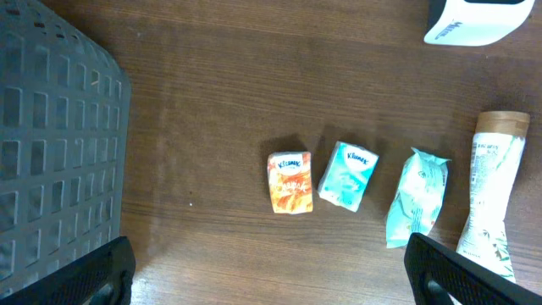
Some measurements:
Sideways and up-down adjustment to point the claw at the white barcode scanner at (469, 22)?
Right by 218 millimetres and up by 70 millimetres.
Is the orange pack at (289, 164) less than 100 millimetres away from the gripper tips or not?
No.
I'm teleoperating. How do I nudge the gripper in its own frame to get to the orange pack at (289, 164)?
Right by 21 millimetres, down by 92 millimetres and forward by 232 millimetres.
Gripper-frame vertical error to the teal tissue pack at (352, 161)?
Down by 86 millimetres.
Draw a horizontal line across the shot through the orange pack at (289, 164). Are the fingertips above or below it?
Below.
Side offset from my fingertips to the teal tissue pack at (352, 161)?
Right by 99 millimetres.
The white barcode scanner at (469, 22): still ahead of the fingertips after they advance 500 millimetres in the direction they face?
No.
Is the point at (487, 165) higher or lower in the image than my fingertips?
Higher.
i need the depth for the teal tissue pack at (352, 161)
Roughly 338 millimetres.
